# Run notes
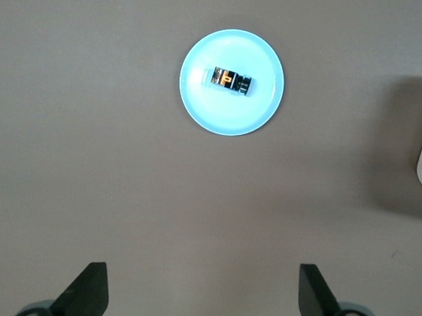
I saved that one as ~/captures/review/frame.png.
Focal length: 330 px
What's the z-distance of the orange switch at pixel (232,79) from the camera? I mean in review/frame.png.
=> 0.56 metres
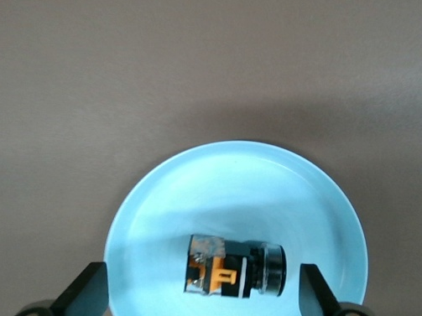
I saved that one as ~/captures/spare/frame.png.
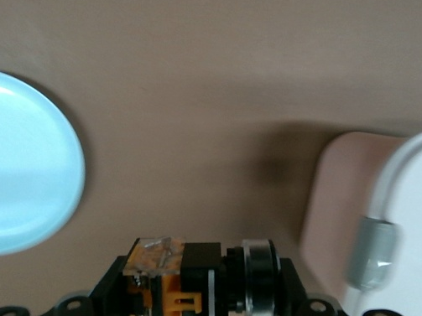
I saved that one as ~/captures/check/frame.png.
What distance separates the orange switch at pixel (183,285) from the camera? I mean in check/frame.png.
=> 0.13 metres
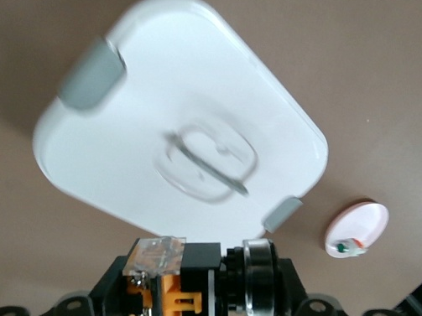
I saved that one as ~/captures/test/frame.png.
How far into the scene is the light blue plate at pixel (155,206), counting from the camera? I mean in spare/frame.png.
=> 0.24 metres
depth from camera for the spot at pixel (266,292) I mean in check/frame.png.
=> 0.13 metres
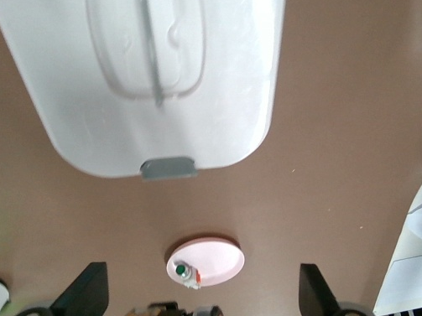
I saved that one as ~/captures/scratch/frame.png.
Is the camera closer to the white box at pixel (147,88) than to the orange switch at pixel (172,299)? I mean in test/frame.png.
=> No
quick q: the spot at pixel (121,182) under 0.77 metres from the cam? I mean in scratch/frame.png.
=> Yes
